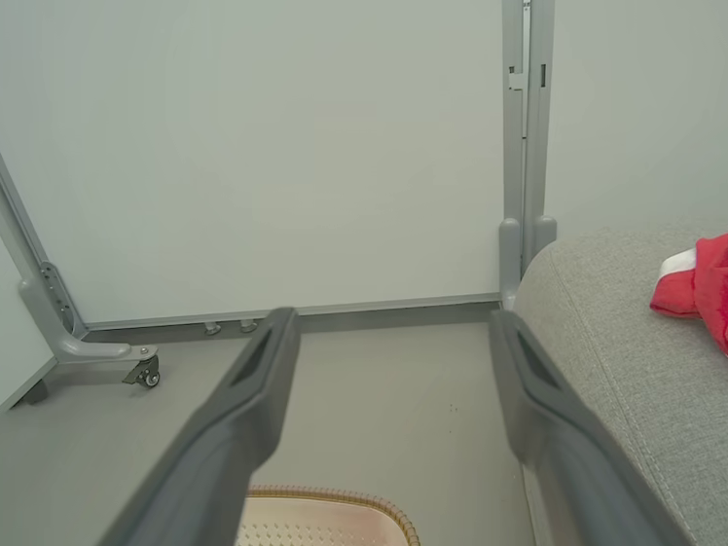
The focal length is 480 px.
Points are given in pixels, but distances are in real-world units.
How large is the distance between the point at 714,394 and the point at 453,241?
25.68 inches

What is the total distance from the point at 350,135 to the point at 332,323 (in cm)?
43.4

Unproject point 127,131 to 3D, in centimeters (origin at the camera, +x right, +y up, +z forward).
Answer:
(-43.6, 25.9, 88.9)

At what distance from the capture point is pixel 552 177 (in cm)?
85.1

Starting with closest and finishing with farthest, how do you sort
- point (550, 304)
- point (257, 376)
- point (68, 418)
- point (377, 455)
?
point (257, 376)
point (550, 304)
point (377, 455)
point (68, 418)

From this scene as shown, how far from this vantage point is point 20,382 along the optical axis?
886 millimetres

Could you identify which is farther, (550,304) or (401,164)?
(401,164)

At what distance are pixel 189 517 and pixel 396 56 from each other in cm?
83.3

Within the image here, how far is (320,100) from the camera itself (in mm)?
838

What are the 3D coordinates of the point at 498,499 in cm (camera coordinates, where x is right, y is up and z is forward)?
(18.1, -30.6, 63.1)

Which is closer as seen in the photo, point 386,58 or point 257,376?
point 257,376

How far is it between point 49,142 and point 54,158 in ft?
0.097

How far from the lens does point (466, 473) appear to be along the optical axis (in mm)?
676

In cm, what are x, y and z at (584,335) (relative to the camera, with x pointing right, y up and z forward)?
(18.8, -5.4, 40.3)

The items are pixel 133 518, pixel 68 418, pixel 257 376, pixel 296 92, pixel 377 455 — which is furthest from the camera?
pixel 68 418

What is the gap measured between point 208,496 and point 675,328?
38.5 cm

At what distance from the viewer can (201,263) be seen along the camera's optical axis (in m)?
1.002

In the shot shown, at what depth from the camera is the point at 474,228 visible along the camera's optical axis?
912 mm

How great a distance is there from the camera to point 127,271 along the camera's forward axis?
1026 millimetres

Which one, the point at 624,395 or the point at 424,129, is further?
the point at 424,129

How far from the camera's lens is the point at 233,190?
92.4cm

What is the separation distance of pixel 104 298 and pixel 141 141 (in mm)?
378

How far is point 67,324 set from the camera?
3.476 feet
